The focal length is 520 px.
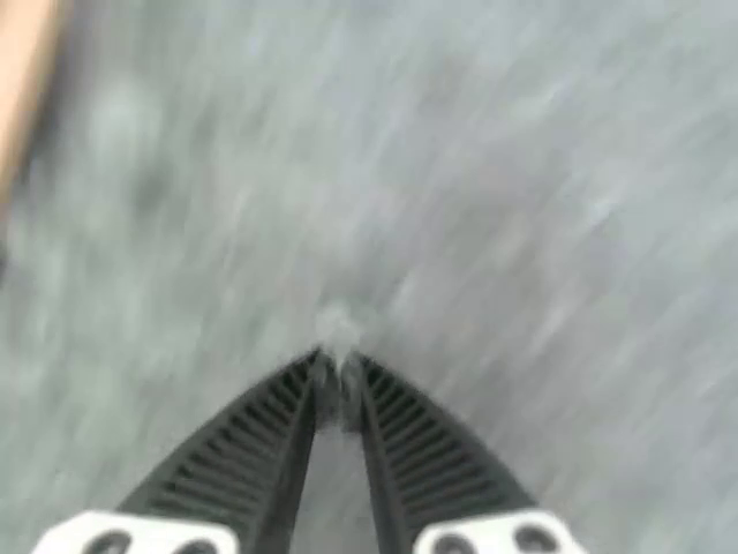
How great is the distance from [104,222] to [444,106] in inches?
3.72

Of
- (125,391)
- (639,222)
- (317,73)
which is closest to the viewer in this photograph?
(125,391)

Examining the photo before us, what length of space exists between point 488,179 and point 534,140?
0.067 feet

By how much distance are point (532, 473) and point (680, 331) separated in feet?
0.23

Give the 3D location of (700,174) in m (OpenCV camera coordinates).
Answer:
(0.108, -0.035, 0.176)

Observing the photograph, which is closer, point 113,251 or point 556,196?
point 113,251

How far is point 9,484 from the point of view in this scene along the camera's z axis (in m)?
0.11

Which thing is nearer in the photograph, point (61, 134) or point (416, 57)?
point (61, 134)

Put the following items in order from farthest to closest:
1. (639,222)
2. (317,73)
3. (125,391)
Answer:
(639,222)
(317,73)
(125,391)

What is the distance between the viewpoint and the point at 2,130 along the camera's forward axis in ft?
0.36

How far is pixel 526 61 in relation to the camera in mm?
159

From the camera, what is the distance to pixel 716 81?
0.18 meters

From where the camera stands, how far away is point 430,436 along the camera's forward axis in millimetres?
99

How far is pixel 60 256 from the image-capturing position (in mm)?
118

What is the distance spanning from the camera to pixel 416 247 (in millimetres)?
144

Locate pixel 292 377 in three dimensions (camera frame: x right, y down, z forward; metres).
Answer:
(-0.019, 0.022, 0.114)

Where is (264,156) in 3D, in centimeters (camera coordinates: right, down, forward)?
(-3.0, -3.1, 13.4)

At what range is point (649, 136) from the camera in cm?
17.1

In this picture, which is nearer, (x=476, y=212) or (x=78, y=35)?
(x=78, y=35)

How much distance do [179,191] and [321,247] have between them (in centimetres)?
3.7

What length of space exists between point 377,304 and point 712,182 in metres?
0.13

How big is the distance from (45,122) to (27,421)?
0.220ft

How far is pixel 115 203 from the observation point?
4.82 inches
